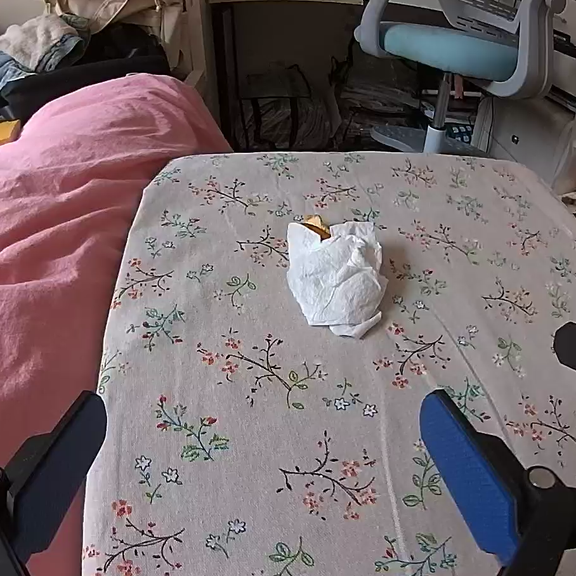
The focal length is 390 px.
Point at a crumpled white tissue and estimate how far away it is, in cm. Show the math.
Position in the image: (337, 276)
Edges: (286, 277), (383, 276)
Size in the image = √((383 - 286)² + (277 - 276)²) = 97 px
True size ≈ 7.3 cm
Distance from the camera = focal length · true size / size in the image = 390 · 7.3 / 97 = 29.4 cm
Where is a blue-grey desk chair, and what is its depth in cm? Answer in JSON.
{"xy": [467, 13], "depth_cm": 53.8}
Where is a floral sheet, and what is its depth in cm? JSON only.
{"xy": [295, 444], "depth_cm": 21.0}
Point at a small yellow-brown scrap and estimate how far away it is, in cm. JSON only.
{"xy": [318, 225], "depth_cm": 33.3}
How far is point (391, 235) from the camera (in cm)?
34.4
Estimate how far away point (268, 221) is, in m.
0.358
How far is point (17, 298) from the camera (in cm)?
25.6
